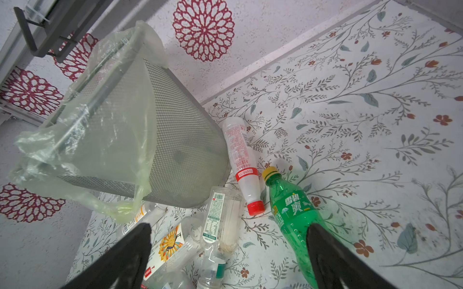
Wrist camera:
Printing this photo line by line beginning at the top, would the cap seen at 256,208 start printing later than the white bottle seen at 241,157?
yes
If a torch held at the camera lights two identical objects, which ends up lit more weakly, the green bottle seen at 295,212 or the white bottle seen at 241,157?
the white bottle
